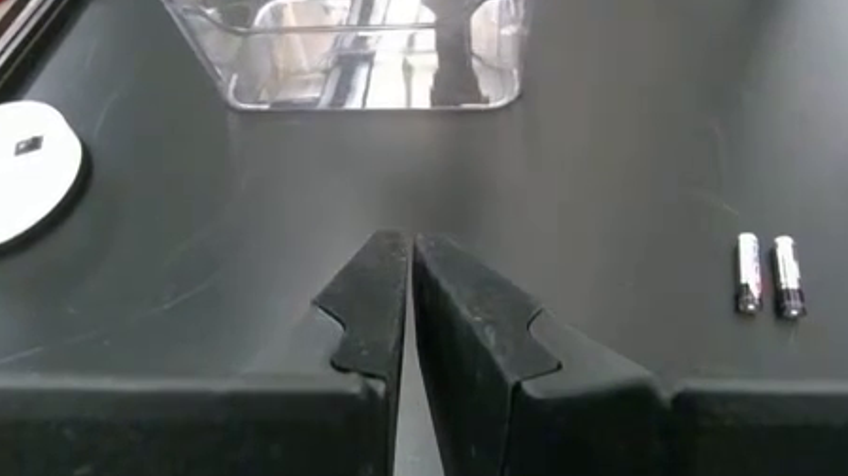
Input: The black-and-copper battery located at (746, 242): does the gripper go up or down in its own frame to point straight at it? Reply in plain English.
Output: In the gripper's frame, the vertical direction toward the black-and-copper battery located at (746, 242) is down.
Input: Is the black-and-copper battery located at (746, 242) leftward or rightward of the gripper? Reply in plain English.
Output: To reach the black-and-copper battery located at (746, 242), the hand has to go right.
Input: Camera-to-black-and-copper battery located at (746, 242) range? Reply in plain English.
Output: The black-and-copper battery located at (746, 242) appears at a camera distance of 13.7 inches.
